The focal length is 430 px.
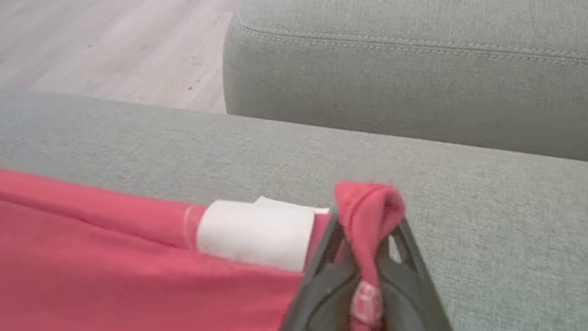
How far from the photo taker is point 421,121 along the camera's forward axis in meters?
0.398

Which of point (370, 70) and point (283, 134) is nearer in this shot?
point (283, 134)

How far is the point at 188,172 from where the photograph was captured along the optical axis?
0.259m

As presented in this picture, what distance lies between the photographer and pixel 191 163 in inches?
10.48

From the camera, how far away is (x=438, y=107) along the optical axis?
1.269 feet

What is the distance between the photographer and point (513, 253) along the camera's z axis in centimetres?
17.7

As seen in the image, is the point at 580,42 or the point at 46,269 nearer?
the point at 46,269

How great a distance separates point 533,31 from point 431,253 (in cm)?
27.0

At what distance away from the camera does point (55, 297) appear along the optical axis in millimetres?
172

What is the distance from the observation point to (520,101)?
35.4 cm

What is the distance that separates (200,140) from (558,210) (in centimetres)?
21.5

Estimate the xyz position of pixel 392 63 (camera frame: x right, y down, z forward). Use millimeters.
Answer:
(93, -96, 394)

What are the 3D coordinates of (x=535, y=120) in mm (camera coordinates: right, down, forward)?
(214, -41, 352)

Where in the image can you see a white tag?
(253, 232)

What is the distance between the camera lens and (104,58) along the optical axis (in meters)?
1.165

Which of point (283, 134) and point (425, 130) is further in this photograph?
point (425, 130)

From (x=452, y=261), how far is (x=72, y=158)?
239 millimetres

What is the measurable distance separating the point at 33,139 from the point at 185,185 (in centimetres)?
13.7
